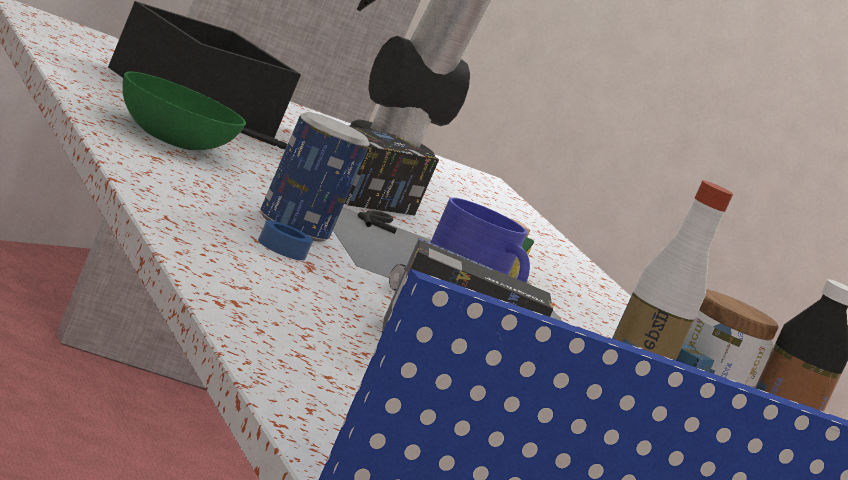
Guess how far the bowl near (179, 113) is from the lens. 2.70 m
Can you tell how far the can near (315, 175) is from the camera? 2.56 m
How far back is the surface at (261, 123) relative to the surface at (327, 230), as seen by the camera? 0.42 m
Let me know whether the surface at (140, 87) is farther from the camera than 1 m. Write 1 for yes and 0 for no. 1
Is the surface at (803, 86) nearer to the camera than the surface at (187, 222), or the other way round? the surface at (187, 222)
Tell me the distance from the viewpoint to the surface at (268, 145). 2.98 m
